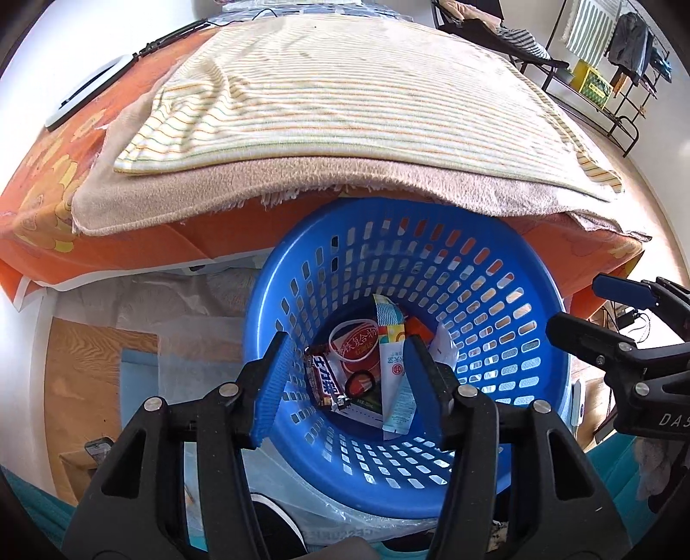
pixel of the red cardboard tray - not in view
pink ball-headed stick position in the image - not in the image
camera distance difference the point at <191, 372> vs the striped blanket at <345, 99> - 18 cm
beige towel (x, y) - <258, 181>
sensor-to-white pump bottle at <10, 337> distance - no white pump bottle visible
